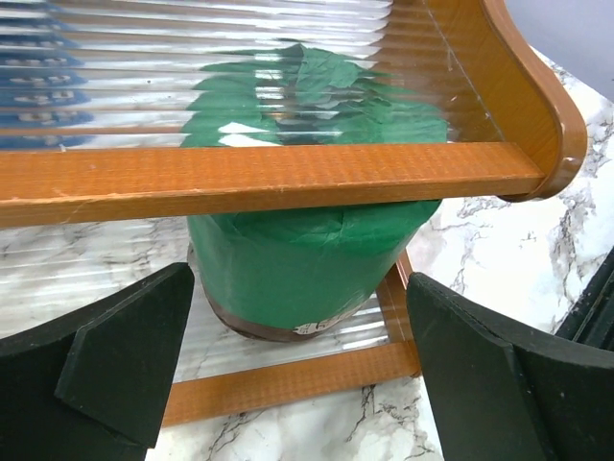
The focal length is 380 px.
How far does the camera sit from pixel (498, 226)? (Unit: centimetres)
33.1cm.
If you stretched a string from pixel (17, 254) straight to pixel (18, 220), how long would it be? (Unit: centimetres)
18.6cm.
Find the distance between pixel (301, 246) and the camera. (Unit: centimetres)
13.3cm.
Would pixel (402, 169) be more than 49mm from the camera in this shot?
Yes.
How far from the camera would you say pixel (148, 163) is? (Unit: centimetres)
10.3cm.
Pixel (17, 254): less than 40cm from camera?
Yes.
